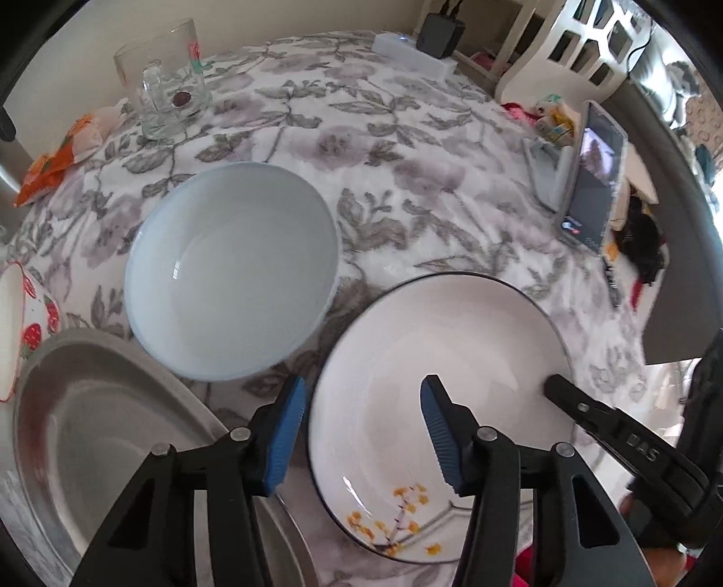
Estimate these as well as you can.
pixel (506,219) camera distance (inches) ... 8.2
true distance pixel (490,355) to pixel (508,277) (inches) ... 2.6
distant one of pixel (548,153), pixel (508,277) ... pixel (548,153)
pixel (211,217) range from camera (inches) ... 5.5
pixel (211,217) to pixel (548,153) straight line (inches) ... 14.4
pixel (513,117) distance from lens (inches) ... 10.6
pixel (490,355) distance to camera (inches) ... 6.7
